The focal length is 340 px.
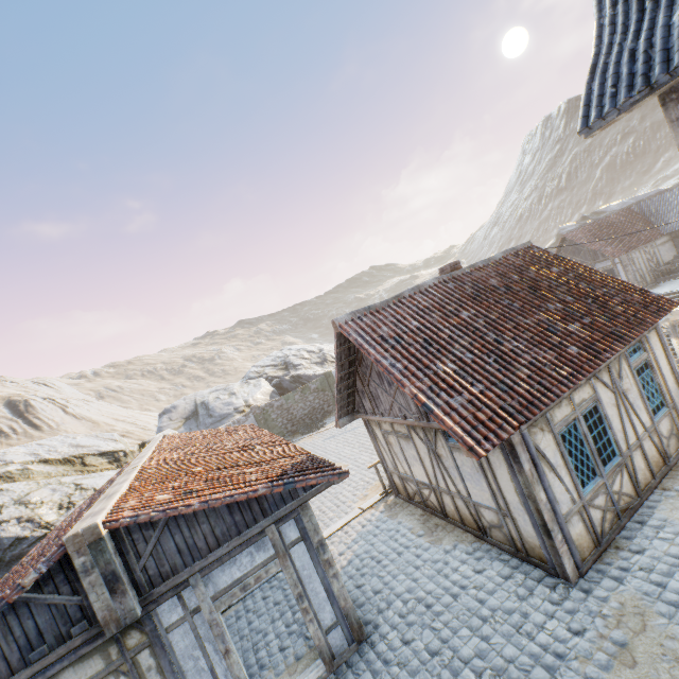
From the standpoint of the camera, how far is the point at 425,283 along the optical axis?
9352 mm

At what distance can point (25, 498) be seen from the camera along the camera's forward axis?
15.0 m

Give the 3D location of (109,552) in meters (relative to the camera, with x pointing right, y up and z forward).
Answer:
(-3.43, -3.17, 5.07)

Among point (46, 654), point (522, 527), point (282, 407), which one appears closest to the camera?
point (46, 654)

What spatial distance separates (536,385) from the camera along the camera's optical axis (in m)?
6.58

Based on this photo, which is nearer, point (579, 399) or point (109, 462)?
point (579, 399)

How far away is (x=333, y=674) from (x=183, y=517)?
408 centimetres

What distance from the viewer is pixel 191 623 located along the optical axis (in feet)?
18.2

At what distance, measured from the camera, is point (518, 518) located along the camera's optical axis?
21.7 ft

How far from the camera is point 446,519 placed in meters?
8.93

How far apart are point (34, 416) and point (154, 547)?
46.3 metres

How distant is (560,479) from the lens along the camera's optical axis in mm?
6227

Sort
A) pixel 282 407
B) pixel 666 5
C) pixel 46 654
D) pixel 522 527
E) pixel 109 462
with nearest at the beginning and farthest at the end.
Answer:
1. pixel 666 5
2. pixel 46 654
3. pixel 522 527
4. pixel 109 462
5. pixel 282 407

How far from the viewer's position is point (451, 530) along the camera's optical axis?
338 inches

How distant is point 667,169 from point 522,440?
107 metres

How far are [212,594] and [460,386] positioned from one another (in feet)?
18.8

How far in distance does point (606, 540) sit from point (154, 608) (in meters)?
8.06

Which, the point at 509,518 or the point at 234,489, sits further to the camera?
the point at 509,518

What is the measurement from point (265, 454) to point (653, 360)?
9.88 m

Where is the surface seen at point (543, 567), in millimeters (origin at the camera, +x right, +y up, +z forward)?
(3875, -4318, 6441)

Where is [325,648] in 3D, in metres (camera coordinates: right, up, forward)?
(-0.26, -5.71, 6.27)

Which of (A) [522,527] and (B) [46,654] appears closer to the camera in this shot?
(B) [46,654]

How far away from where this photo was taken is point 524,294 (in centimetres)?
908
